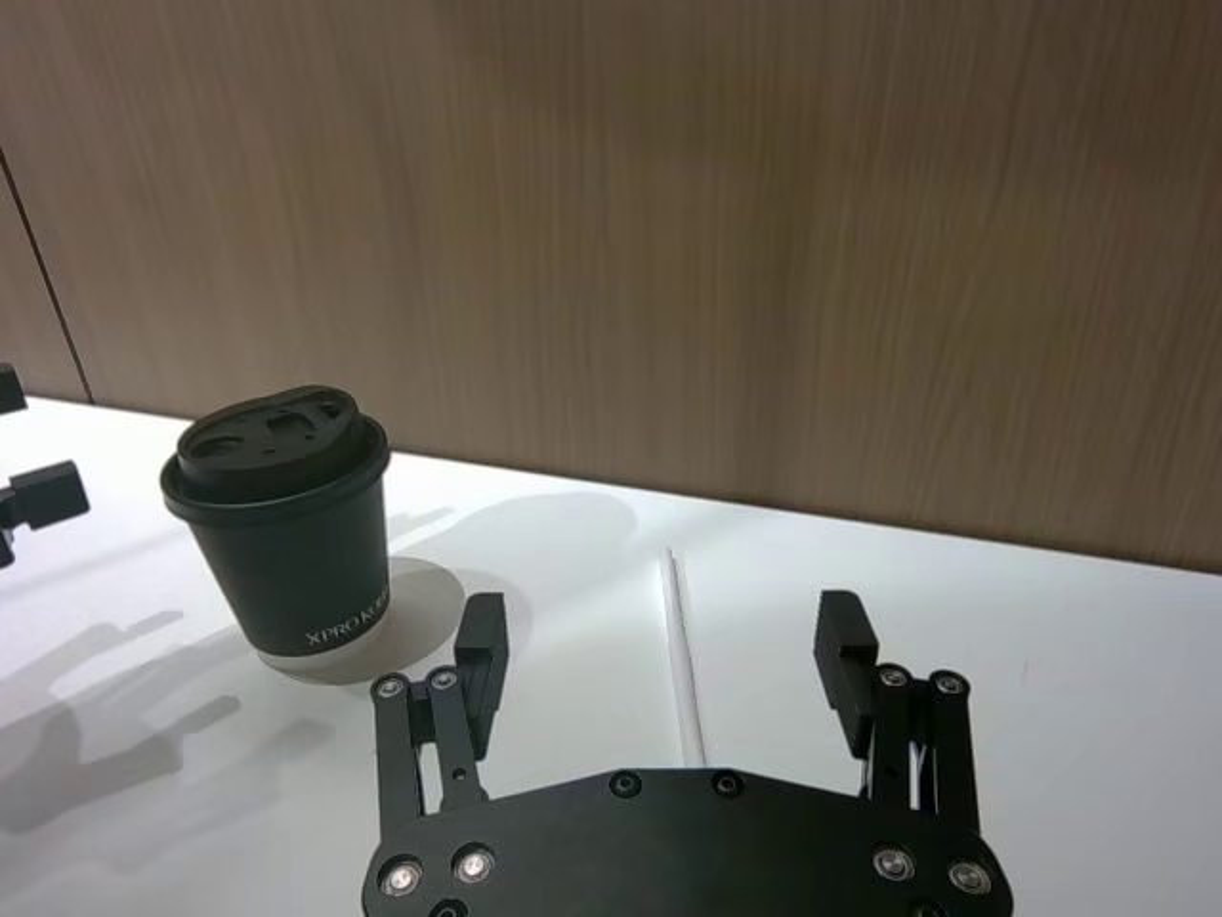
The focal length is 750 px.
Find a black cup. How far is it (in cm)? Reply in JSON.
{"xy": [273, 478], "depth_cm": 28.3}
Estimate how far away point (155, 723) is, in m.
0.307
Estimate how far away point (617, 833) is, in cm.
10.8
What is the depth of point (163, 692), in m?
0.322
